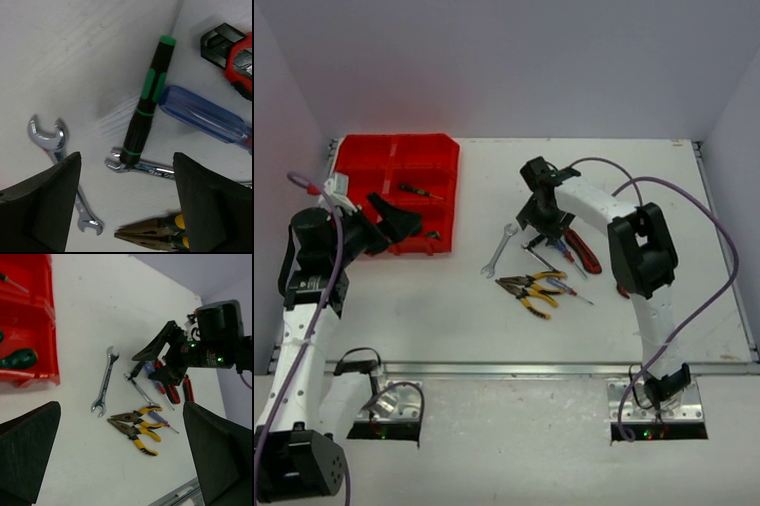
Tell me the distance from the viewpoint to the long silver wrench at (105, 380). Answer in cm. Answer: 45.6 centimeters
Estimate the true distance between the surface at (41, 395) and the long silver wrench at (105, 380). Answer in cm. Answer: 14.3 centimeters
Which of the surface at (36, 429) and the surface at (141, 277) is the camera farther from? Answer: The surface at (141, 277)
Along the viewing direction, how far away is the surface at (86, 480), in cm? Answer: 37.8 centimeters
